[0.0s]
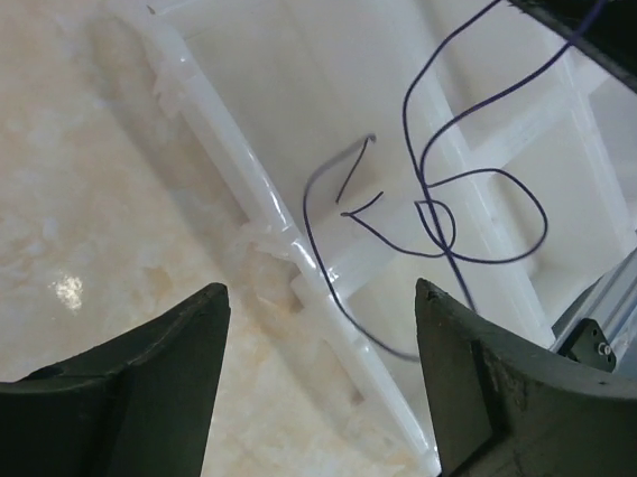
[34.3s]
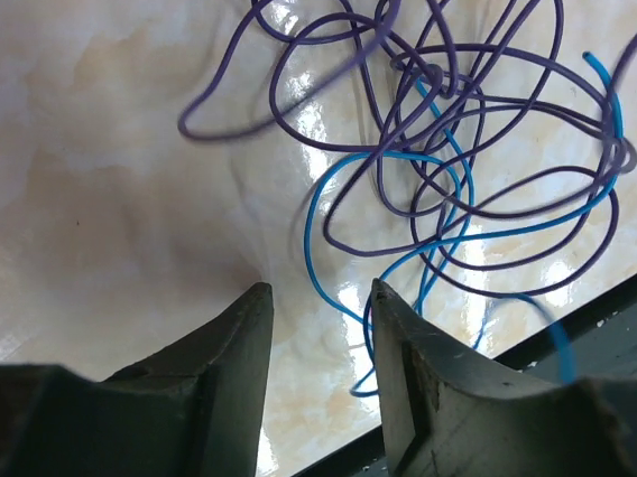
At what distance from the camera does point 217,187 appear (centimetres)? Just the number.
13.1
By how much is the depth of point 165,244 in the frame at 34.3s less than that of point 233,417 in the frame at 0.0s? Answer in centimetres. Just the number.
15.8
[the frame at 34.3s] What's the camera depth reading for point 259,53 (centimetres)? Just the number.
12.3
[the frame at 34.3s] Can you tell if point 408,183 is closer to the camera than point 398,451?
No
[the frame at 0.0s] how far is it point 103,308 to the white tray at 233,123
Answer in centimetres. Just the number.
13.6
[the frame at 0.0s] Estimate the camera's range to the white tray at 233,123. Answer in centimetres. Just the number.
20.4
